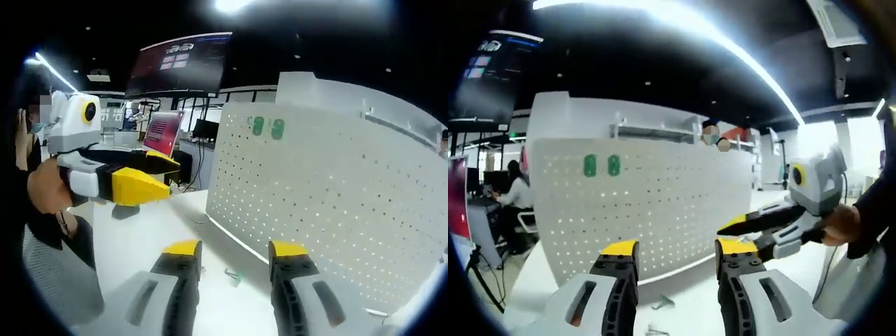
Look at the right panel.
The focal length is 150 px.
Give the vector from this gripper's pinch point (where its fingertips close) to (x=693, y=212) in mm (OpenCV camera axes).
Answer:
(54, 64, 278)

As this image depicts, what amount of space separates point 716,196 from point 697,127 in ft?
8.471

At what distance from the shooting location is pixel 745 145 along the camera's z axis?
3.977m

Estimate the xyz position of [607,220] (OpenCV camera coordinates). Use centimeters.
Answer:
(-14.4, 10.4, 28.2)

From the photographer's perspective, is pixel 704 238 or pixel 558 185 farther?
pixel 704 238

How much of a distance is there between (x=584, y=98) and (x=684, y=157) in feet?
9.658

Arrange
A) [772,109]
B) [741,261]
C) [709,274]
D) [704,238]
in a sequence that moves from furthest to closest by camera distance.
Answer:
[772,109]
[704,238]
[709,274]
[741,261]

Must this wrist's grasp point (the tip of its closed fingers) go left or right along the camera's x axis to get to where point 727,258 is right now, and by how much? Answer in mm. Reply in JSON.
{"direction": "right", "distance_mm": 34}

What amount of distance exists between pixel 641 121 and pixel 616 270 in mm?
3109

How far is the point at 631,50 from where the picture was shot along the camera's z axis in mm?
1577

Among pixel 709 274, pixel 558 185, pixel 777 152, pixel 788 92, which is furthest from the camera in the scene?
pixel 788 92

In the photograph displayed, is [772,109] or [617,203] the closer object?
[617,203]

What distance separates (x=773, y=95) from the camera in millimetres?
2748

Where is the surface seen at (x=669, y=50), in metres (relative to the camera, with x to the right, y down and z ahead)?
(-0.079, -1.798, 1.683)

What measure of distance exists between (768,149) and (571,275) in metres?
5.636

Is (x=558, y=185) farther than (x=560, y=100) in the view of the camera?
No

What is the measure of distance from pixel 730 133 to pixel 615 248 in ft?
15.139

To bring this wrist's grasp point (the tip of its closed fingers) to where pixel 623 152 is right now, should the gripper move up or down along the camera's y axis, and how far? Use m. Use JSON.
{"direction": "up", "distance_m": 0.091}

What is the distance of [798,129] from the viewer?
383.5 centimetres

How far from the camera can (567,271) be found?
216mm

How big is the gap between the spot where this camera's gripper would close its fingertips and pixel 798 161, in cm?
16.0

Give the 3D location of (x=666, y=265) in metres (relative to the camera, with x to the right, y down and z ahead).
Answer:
(-0.022, 0.262, 0.354)

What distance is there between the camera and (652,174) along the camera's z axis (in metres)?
0.340

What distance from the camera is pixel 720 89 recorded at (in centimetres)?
268.6

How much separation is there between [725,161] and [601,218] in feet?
1.330

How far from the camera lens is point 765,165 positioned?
450.1cm

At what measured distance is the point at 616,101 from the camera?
8.577 ft
